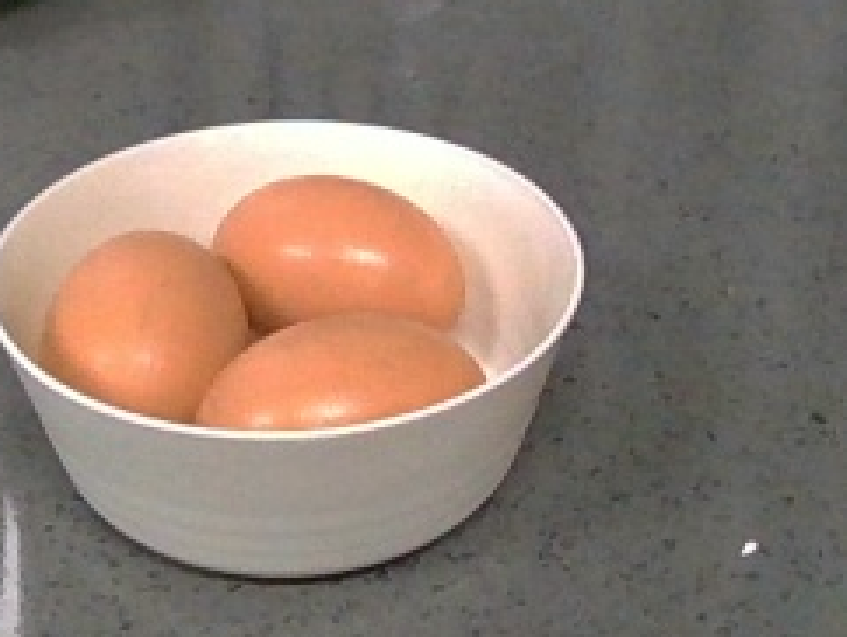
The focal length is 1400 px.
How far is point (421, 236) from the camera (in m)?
0.303
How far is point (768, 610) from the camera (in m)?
0.257
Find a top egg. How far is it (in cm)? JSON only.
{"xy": [320, 246], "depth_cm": 29.8}
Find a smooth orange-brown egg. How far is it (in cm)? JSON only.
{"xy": [351, 369], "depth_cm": 25.0}
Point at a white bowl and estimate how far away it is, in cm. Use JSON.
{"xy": [243, 502], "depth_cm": 24.2}
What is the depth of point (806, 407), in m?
0.310
